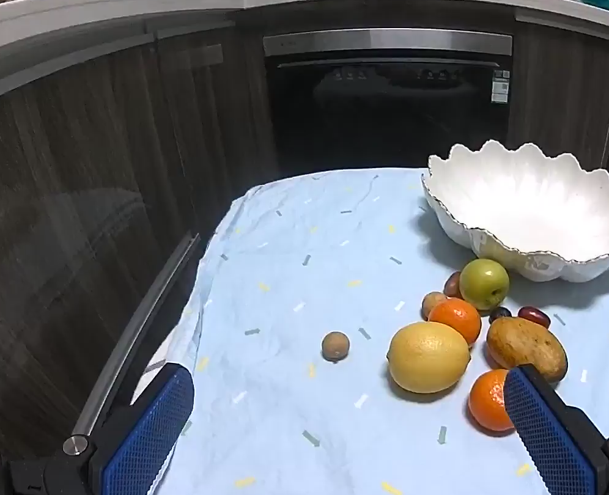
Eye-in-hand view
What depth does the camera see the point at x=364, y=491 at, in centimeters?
Along the camera's viewing axis, the point at x=364, y=491 is 20.6 centimeters out.
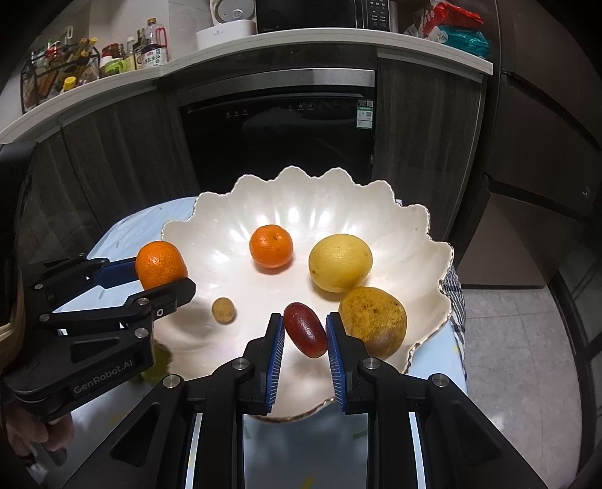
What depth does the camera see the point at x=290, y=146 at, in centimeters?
Along the camera's viewing axis, the point at x=290, y=146 is 62.9 centimeters out.
